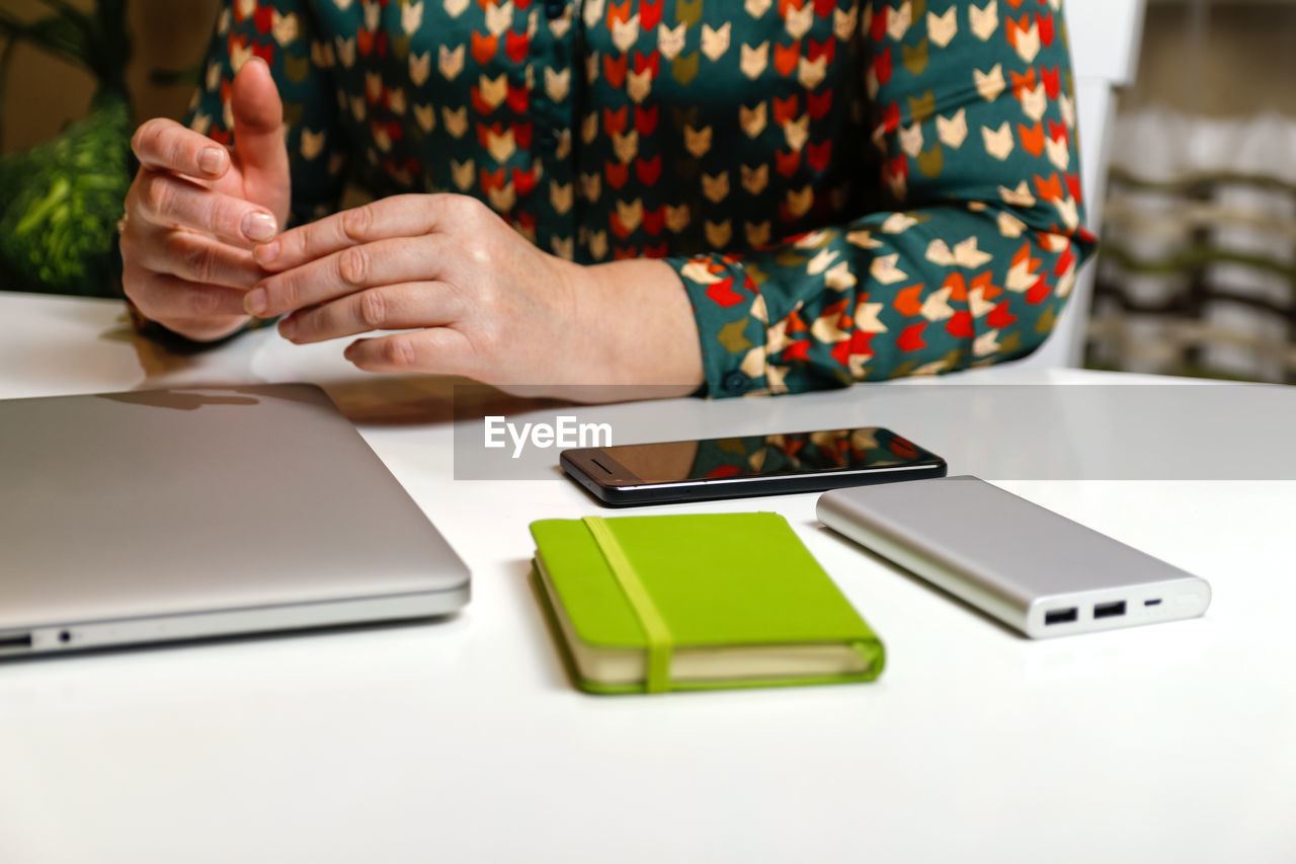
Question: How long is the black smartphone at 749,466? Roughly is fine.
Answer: 14 cm

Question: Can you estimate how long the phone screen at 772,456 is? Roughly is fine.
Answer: 13 cm

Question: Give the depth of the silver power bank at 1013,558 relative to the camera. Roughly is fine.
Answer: 57 cm

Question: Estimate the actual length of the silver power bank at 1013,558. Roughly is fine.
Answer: 13 cm

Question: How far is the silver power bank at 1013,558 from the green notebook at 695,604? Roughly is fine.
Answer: 11 cm

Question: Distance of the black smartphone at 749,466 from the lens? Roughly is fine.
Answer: 68 cm

